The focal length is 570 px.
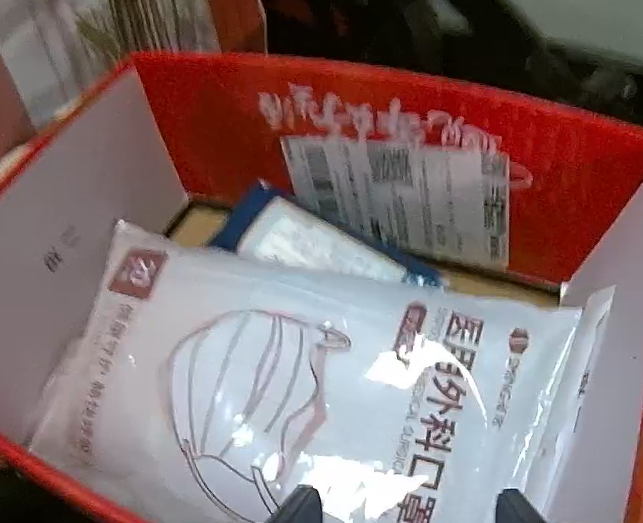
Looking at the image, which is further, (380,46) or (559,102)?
(380,46)

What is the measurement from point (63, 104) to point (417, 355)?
1.682 feet

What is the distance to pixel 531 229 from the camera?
0.286 meters

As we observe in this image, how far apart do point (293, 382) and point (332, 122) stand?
0.137 meters

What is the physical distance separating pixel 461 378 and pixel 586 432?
2.61 inches

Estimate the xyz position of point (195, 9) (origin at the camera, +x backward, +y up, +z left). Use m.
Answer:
(-0.678, 0.329, 0.170)

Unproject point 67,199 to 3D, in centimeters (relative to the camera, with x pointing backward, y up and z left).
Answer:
(-30.1, 3.9, 14.4)

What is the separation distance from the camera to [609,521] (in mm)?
130

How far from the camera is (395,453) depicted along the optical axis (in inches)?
9.09

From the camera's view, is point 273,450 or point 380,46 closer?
point 273,450

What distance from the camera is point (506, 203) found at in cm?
28.3

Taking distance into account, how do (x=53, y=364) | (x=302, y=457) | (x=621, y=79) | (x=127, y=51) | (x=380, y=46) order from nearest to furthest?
(x=302, y=457) < (x=53, y=364) < (x=621, y=79) < (x=127, y=51) < (x=380, y=46)

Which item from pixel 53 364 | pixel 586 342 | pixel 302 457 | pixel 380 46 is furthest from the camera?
pixel 380 46

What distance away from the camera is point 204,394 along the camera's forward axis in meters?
0.259

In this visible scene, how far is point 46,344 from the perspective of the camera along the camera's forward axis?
0.296 metres

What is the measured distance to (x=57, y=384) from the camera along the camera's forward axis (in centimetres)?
29.8

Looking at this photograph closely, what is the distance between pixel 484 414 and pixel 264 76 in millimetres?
205

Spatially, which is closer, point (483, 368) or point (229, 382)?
point (483, 368)

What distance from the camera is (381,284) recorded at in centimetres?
27.1

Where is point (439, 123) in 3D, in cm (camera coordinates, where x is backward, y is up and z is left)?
(-27.0, 6.9, -5.5)

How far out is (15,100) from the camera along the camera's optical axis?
510 millimetres

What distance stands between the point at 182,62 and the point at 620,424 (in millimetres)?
288

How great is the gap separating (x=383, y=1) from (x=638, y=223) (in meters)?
0.675
